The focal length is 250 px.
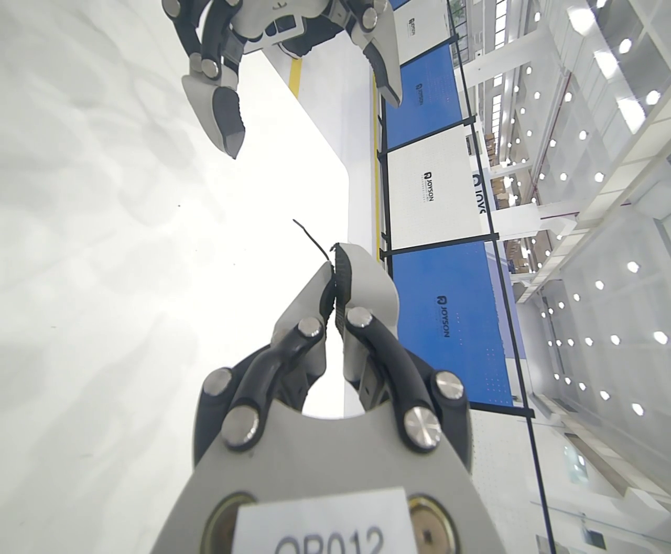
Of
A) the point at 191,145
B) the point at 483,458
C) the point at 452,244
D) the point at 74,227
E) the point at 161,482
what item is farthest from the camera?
the point at 452,244

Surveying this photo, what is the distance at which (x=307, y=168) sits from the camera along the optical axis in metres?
0.484

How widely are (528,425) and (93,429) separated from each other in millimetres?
2366

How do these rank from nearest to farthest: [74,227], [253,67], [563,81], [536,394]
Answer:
[74,227] → [253,67] → [563,81] → [536,394]

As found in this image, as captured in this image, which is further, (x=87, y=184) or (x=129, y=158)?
(x=129, y=158)

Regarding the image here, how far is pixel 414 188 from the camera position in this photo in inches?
104.53

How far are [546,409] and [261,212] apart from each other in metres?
7.440

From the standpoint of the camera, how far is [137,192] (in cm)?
22.1

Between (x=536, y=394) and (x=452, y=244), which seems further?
(x=536, y=394)

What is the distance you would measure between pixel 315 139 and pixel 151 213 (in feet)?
1.310

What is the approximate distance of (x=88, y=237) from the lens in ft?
0.620

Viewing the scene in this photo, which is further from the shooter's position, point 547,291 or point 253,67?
point 547,291

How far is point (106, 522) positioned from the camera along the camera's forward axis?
0.579ft

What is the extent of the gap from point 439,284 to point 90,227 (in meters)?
2.409

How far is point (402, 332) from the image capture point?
232.4 cm

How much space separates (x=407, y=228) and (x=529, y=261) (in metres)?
4.840

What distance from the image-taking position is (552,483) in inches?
176.24

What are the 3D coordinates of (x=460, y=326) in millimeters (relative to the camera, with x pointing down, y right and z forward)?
(544, 1076, 2082)

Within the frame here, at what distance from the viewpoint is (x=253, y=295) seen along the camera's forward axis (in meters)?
0.326

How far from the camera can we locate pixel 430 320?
222.4cm

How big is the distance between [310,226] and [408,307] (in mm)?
2104

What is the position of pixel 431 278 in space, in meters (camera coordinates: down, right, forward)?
(0.132, 0.919, 2.333)

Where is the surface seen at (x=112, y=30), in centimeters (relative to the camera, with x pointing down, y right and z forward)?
(-22.0, -21.3, 21.6)
